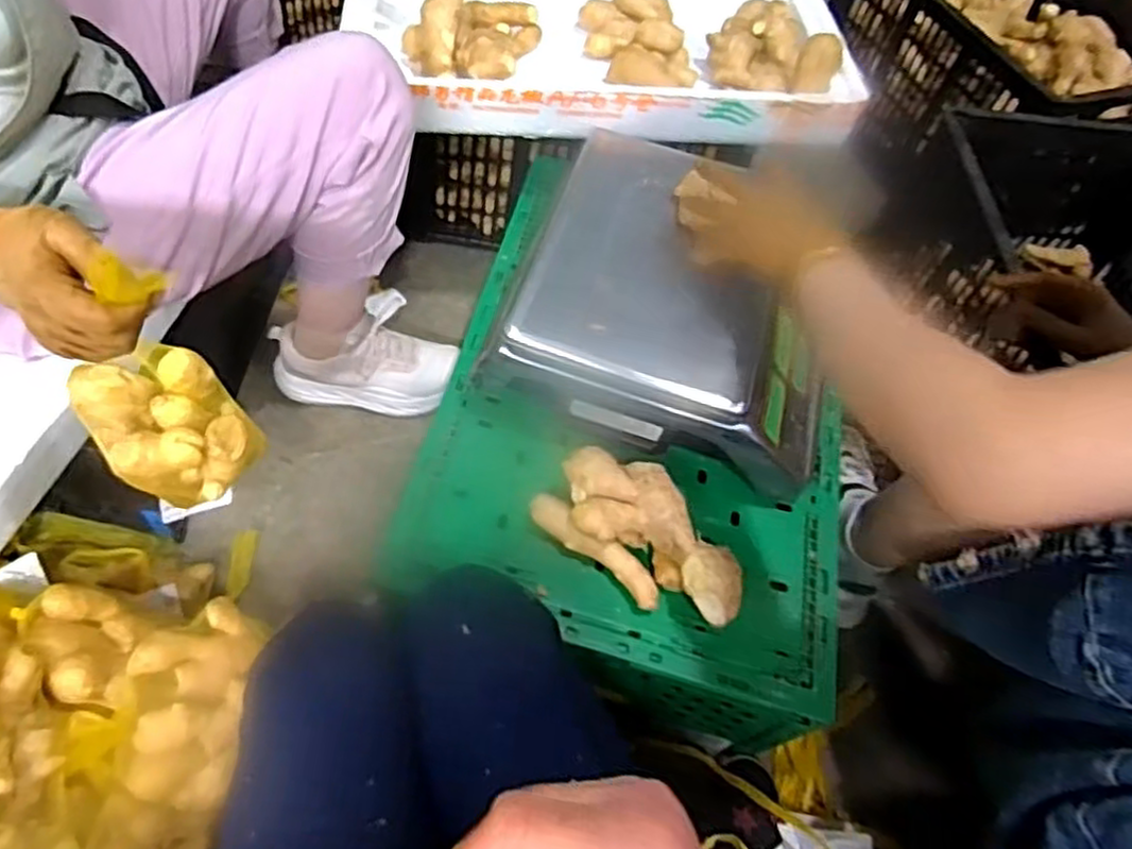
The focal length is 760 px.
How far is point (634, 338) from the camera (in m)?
0.73
